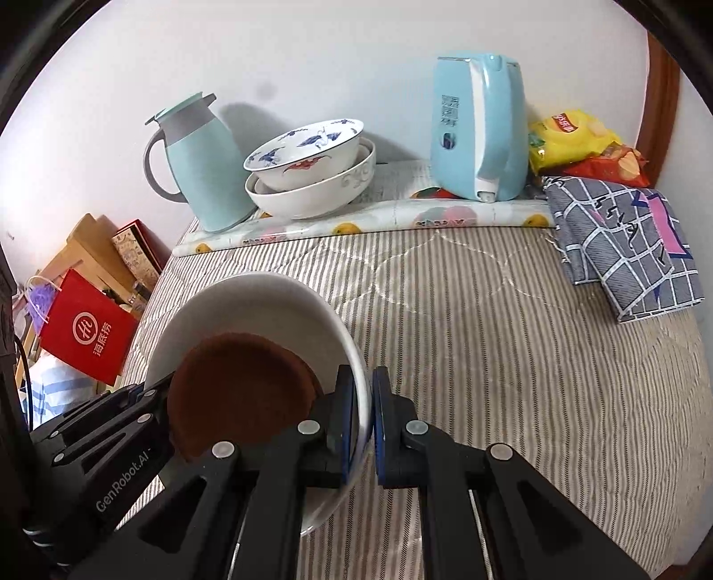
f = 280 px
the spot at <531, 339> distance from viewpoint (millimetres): 229
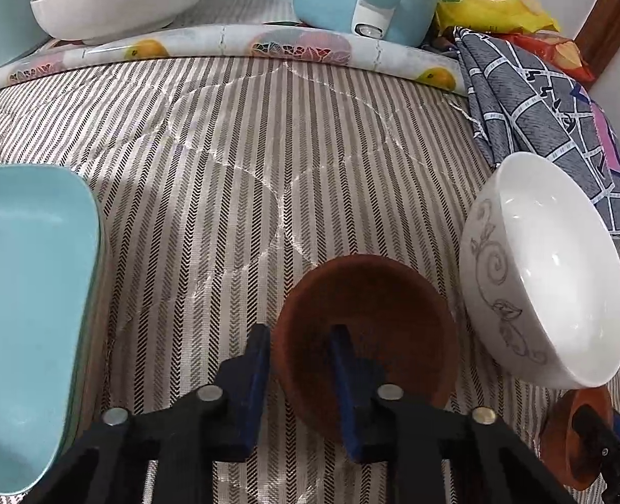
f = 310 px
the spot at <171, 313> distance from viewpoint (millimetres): 123
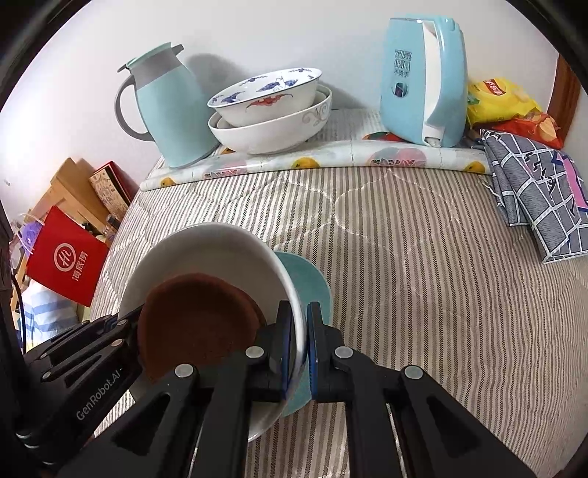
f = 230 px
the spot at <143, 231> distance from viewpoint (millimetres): 314
